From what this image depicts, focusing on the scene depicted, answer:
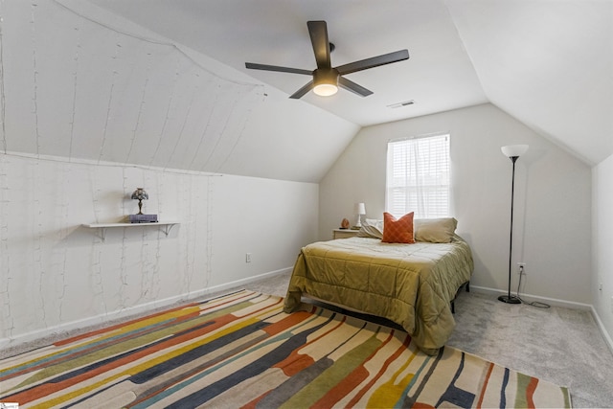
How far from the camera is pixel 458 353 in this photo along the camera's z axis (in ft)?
6.89

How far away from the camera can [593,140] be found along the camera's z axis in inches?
88.5

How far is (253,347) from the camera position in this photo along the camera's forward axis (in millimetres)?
2219

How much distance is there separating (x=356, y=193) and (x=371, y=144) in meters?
0.87

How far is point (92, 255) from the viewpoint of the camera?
2688mm

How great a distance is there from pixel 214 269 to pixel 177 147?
1.60m

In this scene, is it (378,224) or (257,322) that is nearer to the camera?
(257,322)

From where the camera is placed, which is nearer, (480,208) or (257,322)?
(257,322)

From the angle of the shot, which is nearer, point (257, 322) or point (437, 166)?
point (257, 322)

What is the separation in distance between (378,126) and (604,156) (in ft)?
9.00

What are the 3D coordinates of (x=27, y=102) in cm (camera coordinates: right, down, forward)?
(-204, -75, 206)

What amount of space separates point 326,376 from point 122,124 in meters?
2.69

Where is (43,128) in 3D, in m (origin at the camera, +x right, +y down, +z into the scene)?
(-2.10, -0.60, 2.26)

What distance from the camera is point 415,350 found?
218 cm

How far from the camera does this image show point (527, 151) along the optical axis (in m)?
3.38

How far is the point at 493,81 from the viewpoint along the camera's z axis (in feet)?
8.84

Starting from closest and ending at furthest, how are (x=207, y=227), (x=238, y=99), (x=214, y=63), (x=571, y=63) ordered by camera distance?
1. (x=571, y=63)
2. (x=214, y=63)
3. (x=238, y=99)
4. (x=207, y=227)

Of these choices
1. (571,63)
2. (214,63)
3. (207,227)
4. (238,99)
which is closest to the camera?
(571,63)

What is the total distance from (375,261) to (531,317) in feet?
5.88

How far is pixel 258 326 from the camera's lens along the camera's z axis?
2602 mm

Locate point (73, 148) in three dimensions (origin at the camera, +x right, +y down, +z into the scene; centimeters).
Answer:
(-207, -49, 250)

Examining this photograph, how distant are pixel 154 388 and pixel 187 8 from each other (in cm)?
243

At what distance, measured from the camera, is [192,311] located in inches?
117
